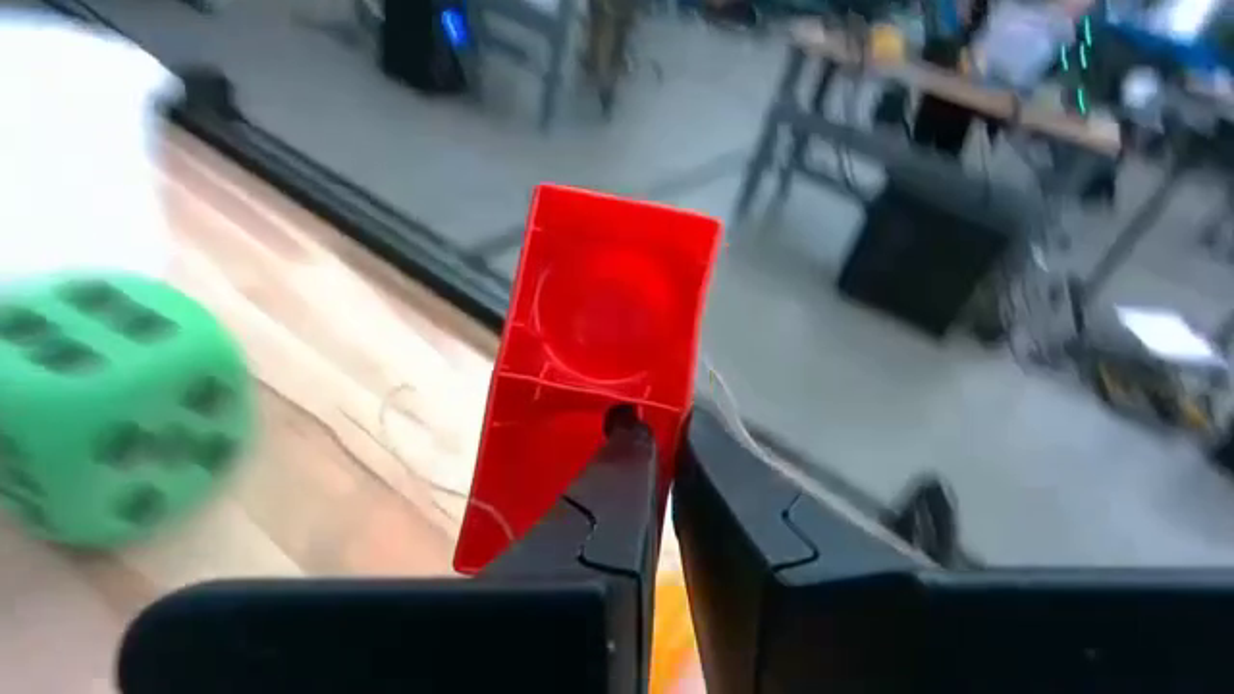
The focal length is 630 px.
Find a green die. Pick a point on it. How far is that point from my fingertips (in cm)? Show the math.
Where the fingertips would meet: at (675, 446), depth ≈ 10.9 cm
Green die: at (126, 386), depth ≈ 21.9 cm
Forward = object depth - fingertip depth = 21.9 - 10.9 = 11.0 cm
Right of the fingertips ≈ -18.3 cm
Down from the fingertips ≈ -0.2 cm
Total distance = √(forward² + right² + down²) = √(11.0² + (-18.3)² + (-0.2)²) = 21.4 cm
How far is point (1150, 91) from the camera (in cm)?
249.5
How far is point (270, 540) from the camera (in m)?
0.269
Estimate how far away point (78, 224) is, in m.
0.335
